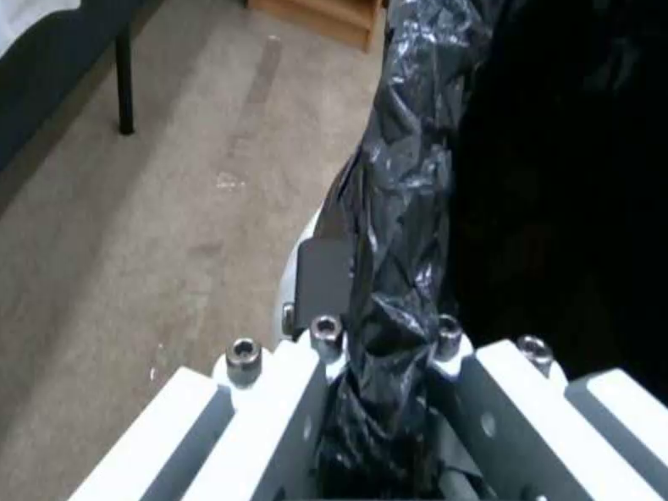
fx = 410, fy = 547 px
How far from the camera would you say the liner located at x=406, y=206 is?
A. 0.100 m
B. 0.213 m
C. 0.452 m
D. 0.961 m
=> A
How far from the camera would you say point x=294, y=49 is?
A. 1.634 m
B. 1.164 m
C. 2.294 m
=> B
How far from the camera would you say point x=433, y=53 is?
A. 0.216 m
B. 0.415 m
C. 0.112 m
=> C
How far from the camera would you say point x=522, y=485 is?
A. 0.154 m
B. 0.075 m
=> B
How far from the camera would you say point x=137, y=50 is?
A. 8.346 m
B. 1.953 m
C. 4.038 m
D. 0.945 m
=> D
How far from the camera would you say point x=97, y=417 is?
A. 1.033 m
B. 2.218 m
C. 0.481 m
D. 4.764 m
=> C
